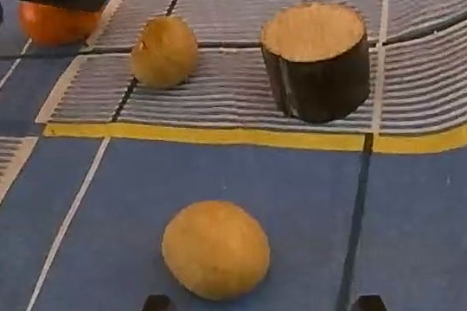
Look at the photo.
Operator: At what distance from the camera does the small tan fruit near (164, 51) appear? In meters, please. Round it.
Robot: 0.19 m
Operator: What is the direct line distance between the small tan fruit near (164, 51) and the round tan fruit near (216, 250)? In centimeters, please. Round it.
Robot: 9 cm
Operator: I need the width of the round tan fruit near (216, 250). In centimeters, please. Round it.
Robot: 3 cm
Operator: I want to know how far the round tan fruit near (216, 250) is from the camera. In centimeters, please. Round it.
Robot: 13 cm
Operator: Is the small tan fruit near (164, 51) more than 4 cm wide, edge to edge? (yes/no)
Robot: No
